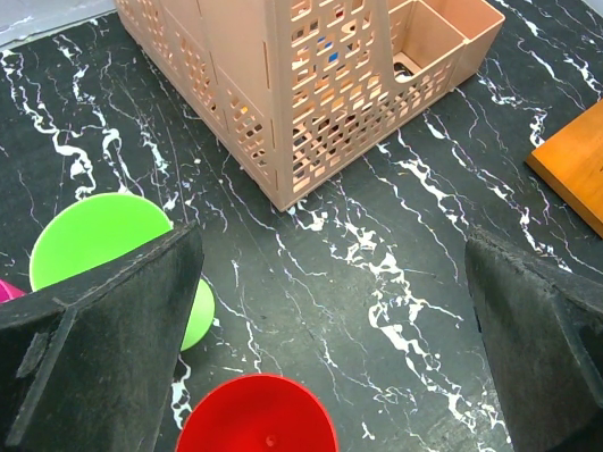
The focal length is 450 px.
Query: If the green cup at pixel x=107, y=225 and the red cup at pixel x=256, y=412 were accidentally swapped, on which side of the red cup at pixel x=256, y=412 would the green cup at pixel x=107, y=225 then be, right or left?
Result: right
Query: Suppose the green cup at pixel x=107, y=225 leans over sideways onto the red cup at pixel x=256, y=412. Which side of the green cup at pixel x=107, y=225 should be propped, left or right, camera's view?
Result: right
